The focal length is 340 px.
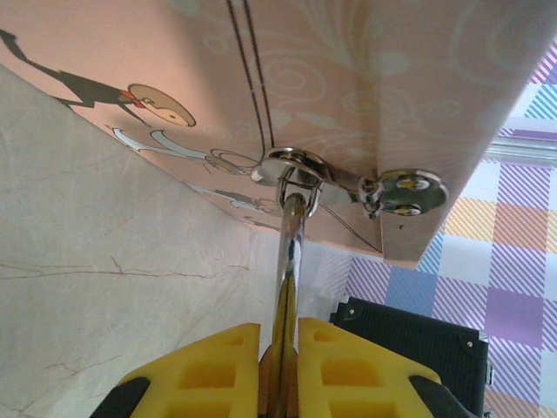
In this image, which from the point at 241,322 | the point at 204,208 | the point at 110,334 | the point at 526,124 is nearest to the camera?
the point at 110,334

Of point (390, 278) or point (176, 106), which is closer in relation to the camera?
point (176, 106)

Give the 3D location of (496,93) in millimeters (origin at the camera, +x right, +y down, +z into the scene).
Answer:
(27, -14, 40)

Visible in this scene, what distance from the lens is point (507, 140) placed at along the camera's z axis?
0.70 m

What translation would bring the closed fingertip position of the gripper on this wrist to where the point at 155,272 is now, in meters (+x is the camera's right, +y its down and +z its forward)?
(-0.042, -0.014, 0.025)

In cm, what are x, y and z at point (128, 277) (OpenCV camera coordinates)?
(-4.5, 2.1, 10.6)

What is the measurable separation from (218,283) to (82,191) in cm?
8.9

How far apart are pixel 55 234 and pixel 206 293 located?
8.3cm

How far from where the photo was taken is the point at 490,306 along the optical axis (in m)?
0.62

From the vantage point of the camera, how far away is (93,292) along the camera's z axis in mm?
94

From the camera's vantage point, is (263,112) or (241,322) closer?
(263,112)

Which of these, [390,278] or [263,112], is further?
[390,278]

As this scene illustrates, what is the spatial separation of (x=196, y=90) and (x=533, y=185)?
2.720 ft

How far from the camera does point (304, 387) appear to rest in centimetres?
6.1

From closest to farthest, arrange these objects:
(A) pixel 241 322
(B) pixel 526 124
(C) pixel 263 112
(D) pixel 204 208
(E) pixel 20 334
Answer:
(C) pixel 263 112
(E) pixel 20 334
(D) pixel 204 208
(A) pixel 241 322
(B) pixel 526 124

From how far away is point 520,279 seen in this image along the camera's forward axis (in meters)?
0.63

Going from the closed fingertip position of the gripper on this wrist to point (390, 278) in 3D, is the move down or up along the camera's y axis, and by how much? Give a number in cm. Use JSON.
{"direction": "down", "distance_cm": 10.2}

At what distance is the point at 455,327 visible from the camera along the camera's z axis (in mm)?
466

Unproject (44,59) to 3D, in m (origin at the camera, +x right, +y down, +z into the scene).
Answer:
(-0.039, -0.025, 0.057)

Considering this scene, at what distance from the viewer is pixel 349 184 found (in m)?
0.08

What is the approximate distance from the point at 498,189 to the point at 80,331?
801 millimetres

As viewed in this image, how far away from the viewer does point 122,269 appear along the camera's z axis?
103mm

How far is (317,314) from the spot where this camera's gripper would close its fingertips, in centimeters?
34.3

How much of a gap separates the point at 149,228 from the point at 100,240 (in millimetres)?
19

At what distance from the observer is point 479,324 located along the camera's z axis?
0.62m

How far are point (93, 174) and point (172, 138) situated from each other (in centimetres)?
2.6

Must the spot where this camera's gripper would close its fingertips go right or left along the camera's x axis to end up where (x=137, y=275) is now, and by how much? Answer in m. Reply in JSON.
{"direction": "left", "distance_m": 0.044}
